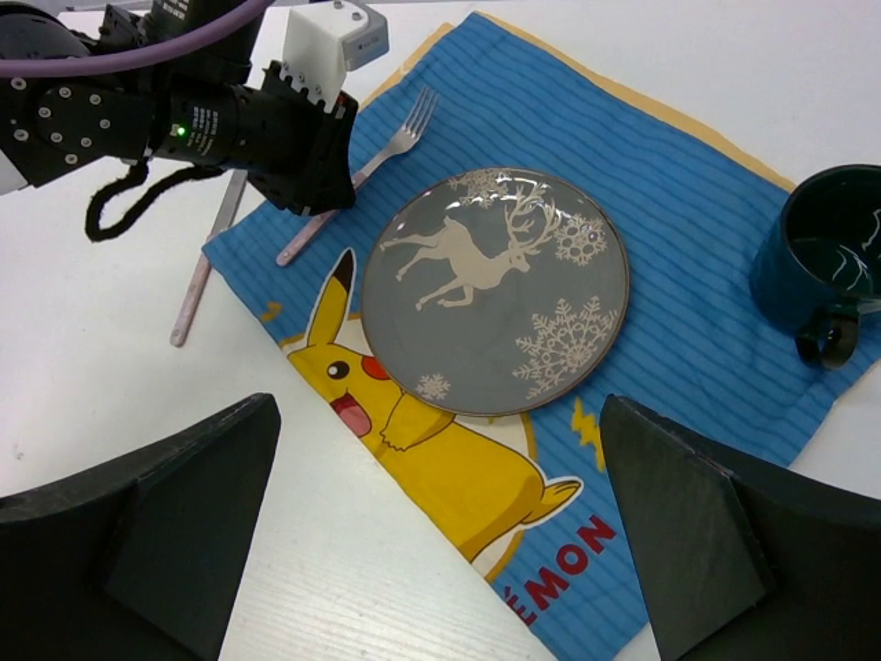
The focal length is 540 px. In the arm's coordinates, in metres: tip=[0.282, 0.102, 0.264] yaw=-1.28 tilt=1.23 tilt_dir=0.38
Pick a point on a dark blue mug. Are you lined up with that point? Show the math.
Dark blue mug: pixel (826, 262)
Where the gripper would land if lowered straight down: (528, 485)
Offset right in the image ≈ 0.221 m
Offset up in the image ≈ 0.148 m
Image right, in the arm's axes = (cos(yaw), sin(yaw)) = (cos(-1.28), sin(-1.28)) = (0.287, -0.958)
Image up, in the arm's axes = (-sin(yaw), cos(yaw)) = (0.958, 0.287)
Move = offset right × image right + offset up × image up = 0.221 × (0.287, -0.958) + 0.148 × (0.958, 0.287) = (0.205, -0.169) m
New position = tip + move = (0.282, 0.102) + (0.205, -0.169) = (0.487, -0.067) m
Distance to move = √(0.205² + (-0.169)²) = 0.266 m
Lined up (within 0.02 m)? 0.266 ≥ 0.02, so no
